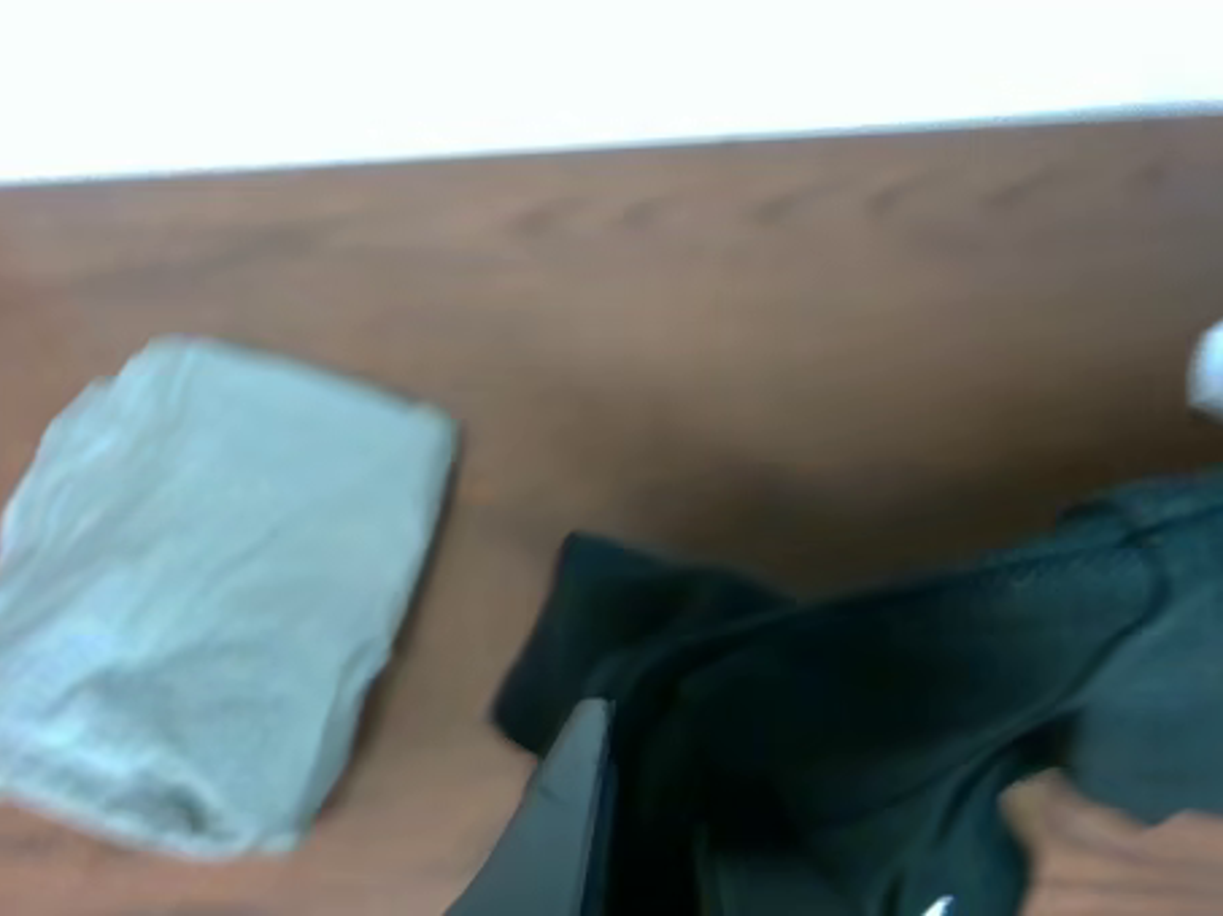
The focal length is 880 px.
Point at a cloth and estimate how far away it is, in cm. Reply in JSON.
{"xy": [133, 690], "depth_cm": 43.1}
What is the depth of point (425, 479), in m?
0.541
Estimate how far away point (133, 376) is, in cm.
57.6
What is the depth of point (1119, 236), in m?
0.708
